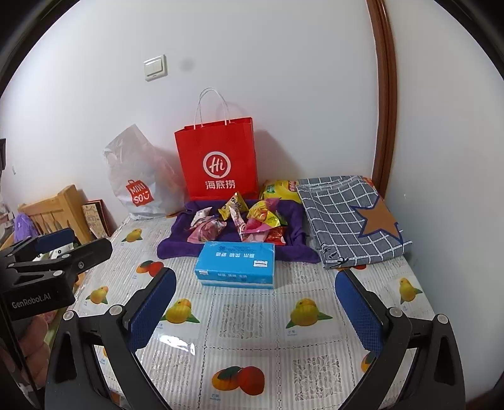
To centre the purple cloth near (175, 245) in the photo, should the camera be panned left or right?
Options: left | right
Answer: left
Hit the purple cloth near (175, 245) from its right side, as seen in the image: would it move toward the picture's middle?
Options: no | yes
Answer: no
